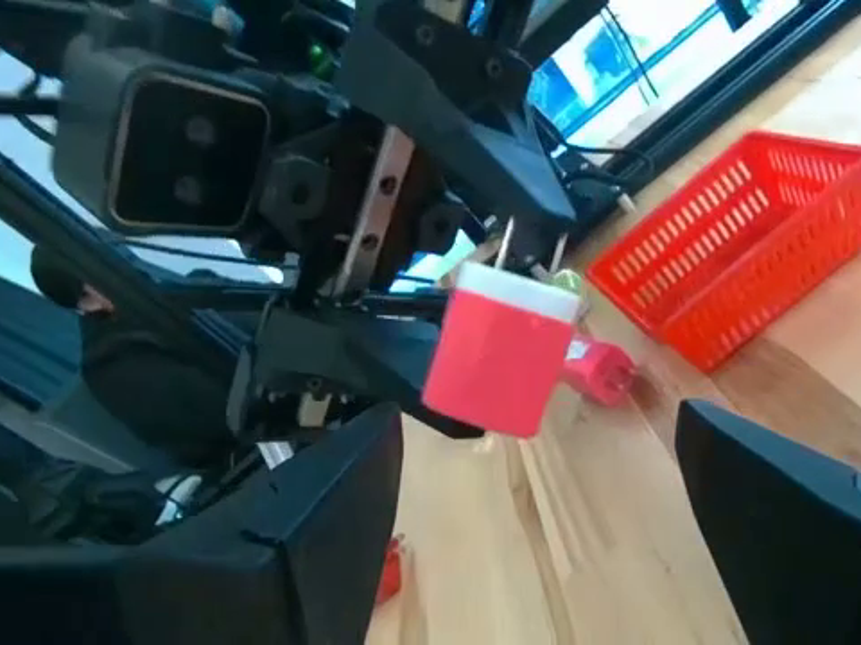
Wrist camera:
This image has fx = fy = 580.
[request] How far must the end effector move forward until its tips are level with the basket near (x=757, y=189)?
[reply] About 0.319 meters along the axis.
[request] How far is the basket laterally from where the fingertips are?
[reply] Best guess: 0.173 meters to the right.
